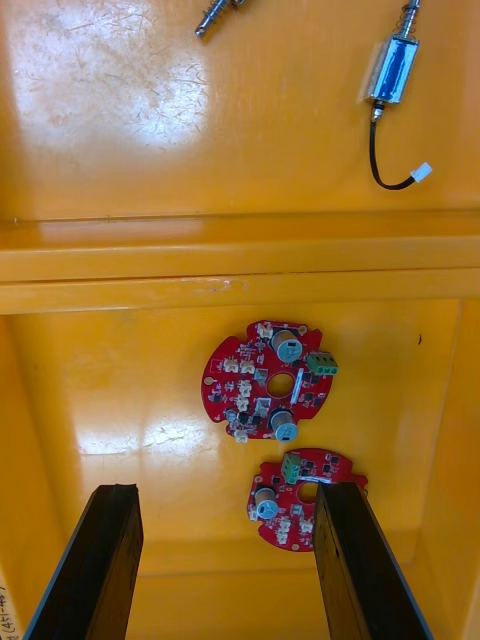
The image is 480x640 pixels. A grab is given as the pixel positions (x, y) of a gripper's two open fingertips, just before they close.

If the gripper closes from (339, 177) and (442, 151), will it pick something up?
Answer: Yes

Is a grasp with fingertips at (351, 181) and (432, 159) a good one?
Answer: Yes

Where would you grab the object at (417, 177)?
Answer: [[359, 170], [423, 155]]

